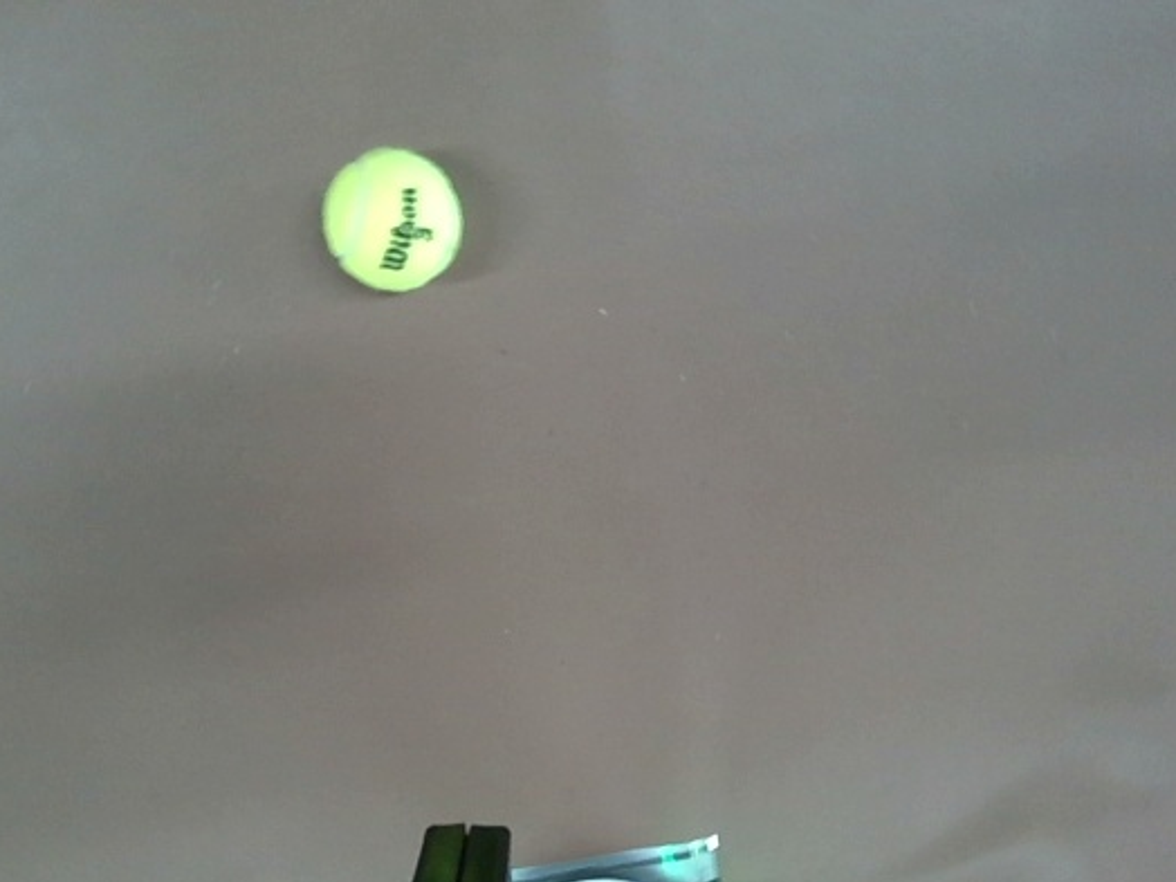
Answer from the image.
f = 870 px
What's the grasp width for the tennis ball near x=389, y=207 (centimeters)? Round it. roughly 7 cm
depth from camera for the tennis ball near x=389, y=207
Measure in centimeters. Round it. About 41 cm from the camera.
